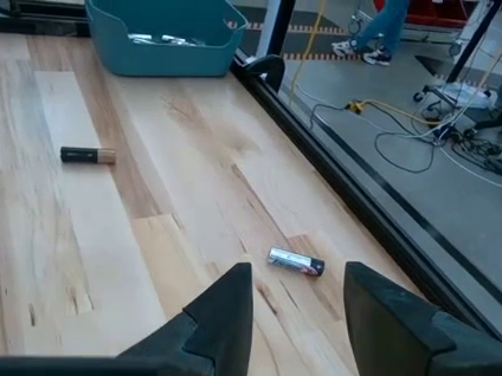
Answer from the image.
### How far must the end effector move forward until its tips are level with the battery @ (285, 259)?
About 19.9 centimetres.

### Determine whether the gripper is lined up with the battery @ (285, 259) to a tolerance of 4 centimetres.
no

